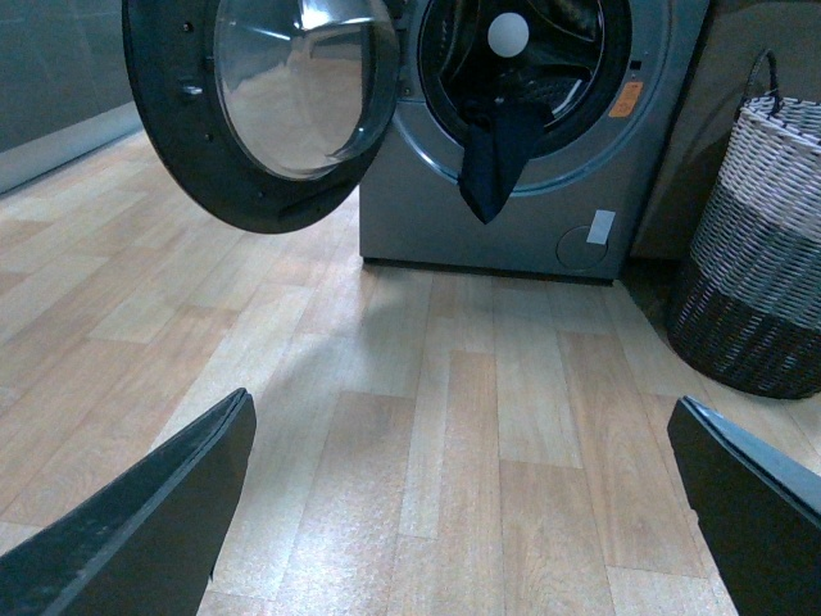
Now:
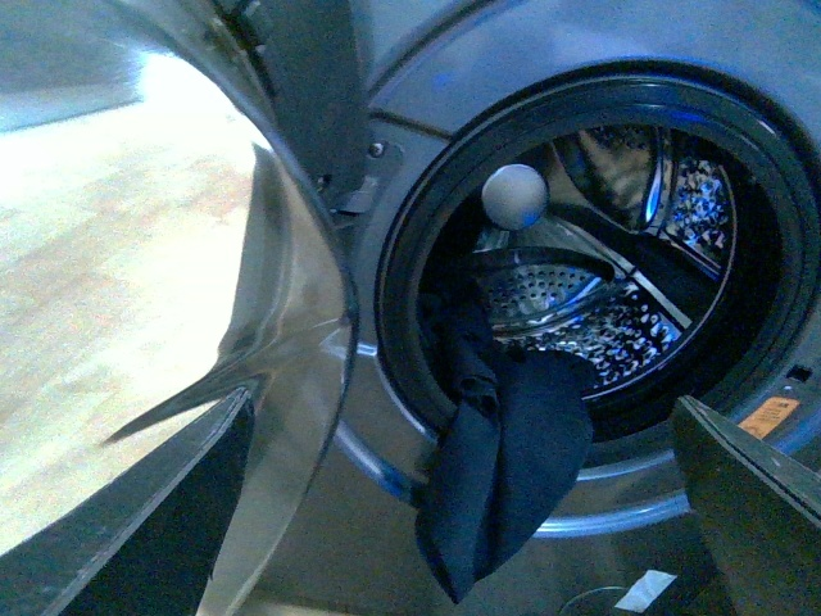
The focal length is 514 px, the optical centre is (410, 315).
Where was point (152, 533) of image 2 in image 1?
on the gripper
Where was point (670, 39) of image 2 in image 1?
out of view
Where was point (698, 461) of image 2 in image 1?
on the gripper
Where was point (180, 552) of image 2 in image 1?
on the gripper
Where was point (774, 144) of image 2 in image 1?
out of view
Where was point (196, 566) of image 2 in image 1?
on the gripper
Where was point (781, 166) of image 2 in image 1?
out of view
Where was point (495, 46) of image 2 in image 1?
out of view
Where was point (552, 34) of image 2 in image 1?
out of view
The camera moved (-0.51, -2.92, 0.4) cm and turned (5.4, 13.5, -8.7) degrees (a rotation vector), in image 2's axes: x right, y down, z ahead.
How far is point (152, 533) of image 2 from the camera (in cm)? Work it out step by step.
In image 1: it moves with the camera, so can't triangulate
Estimated depth ≈ 6.7 cm
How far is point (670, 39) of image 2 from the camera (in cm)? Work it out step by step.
In image 1: out of view, so can't triangulate
Estimated depth ≈ 31.7 cm
